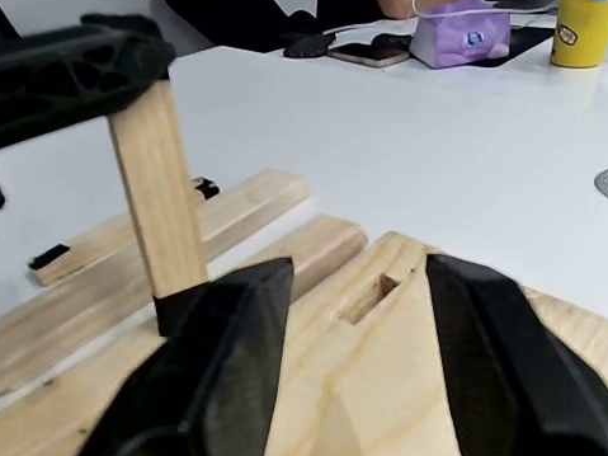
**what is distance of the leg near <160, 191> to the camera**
Approx. 178 mm.

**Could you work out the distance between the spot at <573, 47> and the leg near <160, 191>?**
Approx. 570 mm.

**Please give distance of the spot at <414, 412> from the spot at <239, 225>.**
Approx. 178 mm.

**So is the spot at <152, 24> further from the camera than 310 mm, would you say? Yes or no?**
No.

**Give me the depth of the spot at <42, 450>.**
Approx. 154 mm.

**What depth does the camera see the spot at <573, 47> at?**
Approx. 493 mm.

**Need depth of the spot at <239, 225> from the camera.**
Approx. 274 mm.

